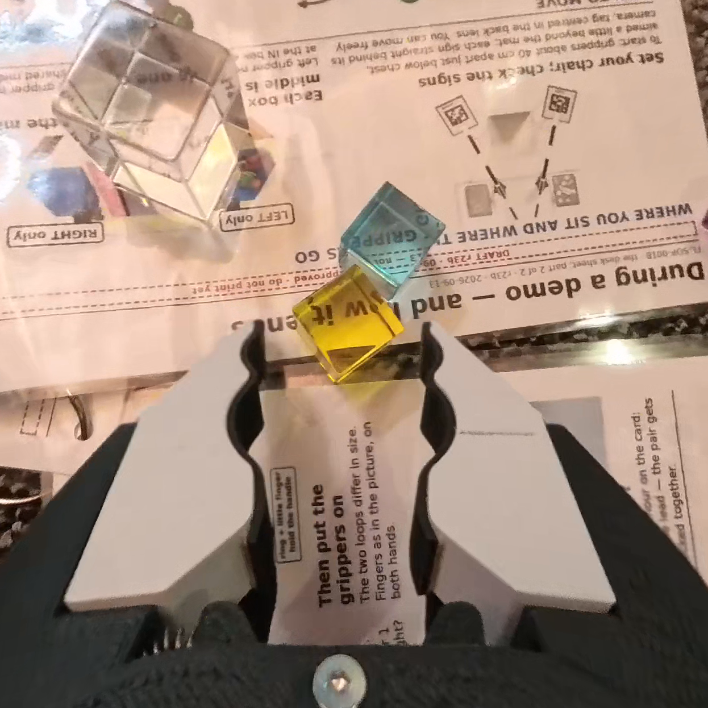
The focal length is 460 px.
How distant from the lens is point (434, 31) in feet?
0.583

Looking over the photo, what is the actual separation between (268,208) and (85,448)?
10.4cm

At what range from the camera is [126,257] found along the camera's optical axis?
15.9 centimetres

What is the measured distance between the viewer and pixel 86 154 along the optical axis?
16.4 centimetres

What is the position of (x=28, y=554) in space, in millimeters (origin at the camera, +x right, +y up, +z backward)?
(-49, -30, -66)

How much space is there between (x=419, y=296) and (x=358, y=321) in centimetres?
3.2

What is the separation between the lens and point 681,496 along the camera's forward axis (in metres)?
0.163

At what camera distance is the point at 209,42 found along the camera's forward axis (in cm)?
17.1

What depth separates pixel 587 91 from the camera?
17.9 cm

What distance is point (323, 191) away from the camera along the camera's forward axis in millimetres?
168

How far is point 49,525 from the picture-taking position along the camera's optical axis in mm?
71

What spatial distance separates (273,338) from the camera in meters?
0.159

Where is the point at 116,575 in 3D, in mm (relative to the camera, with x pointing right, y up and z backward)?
(-34, -32, -63)

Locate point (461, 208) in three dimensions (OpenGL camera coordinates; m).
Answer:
(0.039, 0.053, -0.171)

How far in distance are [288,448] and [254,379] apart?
0.057 meters

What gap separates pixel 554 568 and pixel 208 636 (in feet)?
0.159
